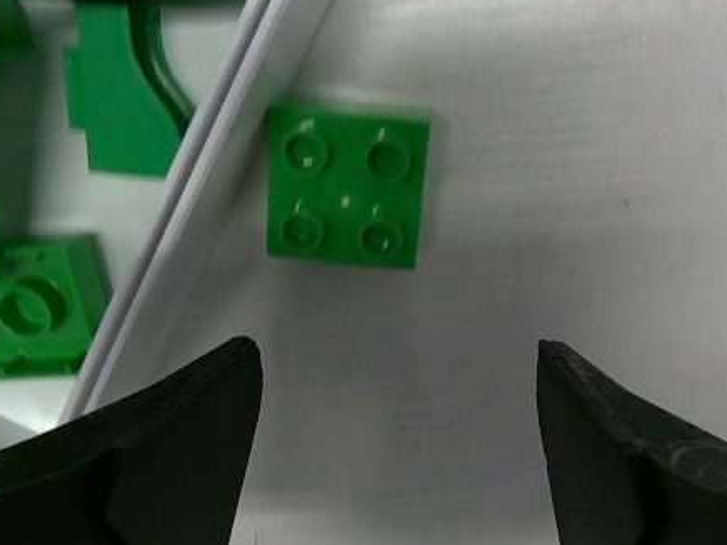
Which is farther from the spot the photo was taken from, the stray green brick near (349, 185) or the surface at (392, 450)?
Of the stray green brick near (349, 185) and the surface at (392, 450), the one with the larger depth is the surface at (392, 450).

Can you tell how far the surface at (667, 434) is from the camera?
The scene depth at the surface at (667, 434) is 86 millimetres.

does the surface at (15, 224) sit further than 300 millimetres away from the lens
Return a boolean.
false

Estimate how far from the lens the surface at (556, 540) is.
The scene depth at the surface at (556, 540) is 182 millimetres.

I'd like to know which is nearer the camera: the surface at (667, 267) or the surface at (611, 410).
Between the surface at (611, 410) and the surface at (667, 267), the nearer to the camera turns out to be the surface at (611, 410).

